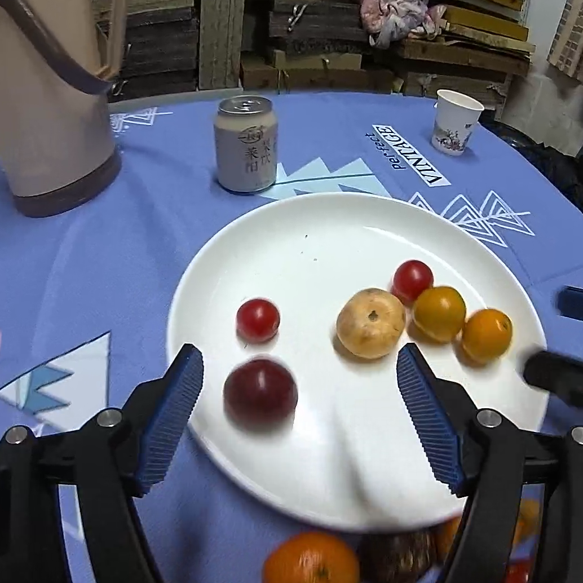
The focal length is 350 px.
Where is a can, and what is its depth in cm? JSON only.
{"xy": [244, 121], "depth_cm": 30.1}
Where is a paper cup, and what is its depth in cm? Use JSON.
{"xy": [457, 116], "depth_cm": 41.9}
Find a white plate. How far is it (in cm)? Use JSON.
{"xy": [350, 464], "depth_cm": 16.8}
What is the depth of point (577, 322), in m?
0.253
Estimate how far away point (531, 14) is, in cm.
108.4
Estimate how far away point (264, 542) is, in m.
0.139
